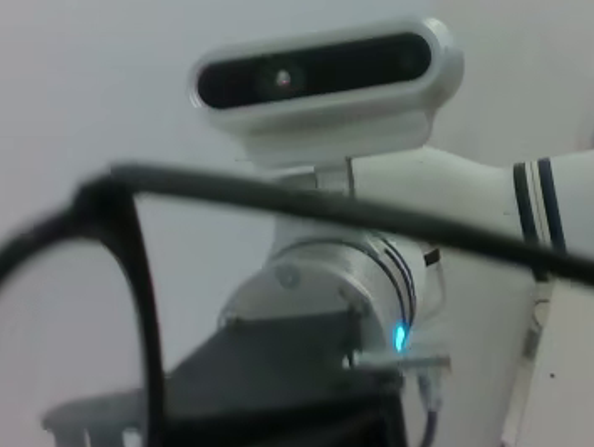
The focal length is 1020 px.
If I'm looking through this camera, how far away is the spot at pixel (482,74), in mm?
about 1639 millimeters
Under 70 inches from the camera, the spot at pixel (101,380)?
yes
